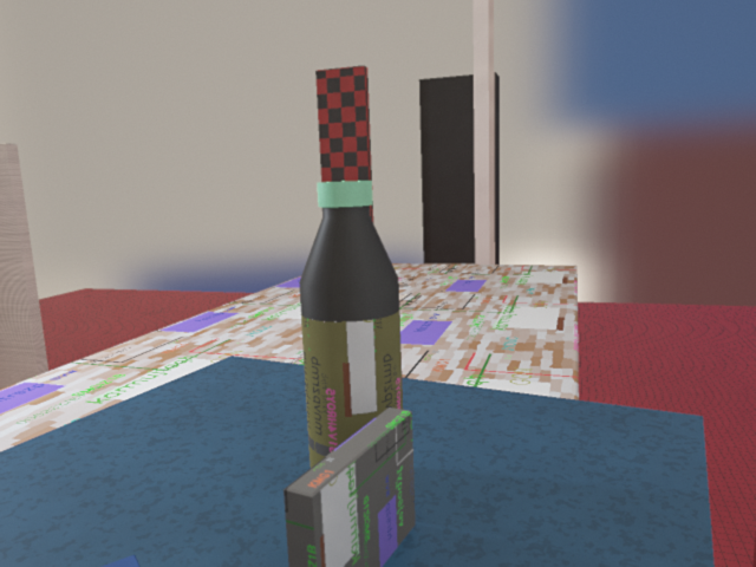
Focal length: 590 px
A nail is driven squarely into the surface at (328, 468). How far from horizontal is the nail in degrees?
90
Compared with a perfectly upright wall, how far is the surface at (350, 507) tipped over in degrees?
0
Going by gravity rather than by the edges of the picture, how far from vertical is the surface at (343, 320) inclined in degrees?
1
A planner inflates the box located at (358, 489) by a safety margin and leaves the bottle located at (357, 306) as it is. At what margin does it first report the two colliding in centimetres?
1.5
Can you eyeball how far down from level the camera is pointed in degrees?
10
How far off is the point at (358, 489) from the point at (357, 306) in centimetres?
9.4
